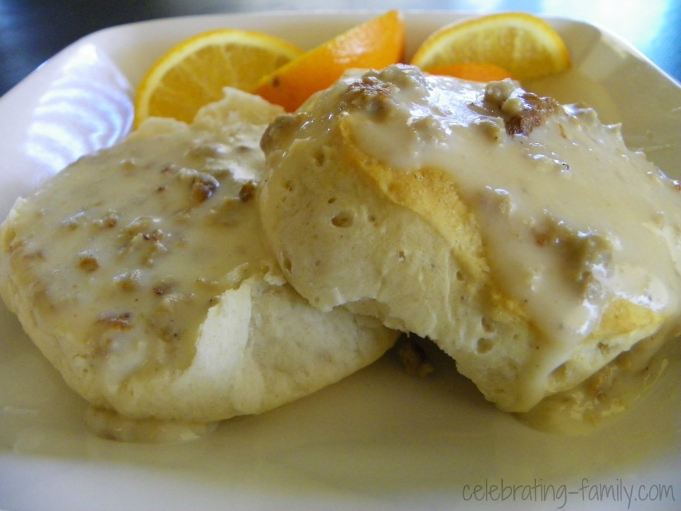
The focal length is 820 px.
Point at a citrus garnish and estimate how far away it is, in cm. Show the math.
Pixel: (208, 71)
Edge pixels: (135, 102), (284, 40)
Size in pixels = √((284 − 135)² + (102 − 40)²) = 161 px
Actual size ≈ 6.0 cm
Distance from the camera = focal length × actual size / size in pixels = 820 × 6.0 / 161 = 30.6 cm
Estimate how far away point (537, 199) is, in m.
0.196
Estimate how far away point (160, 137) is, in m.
0.248
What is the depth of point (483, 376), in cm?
20.2
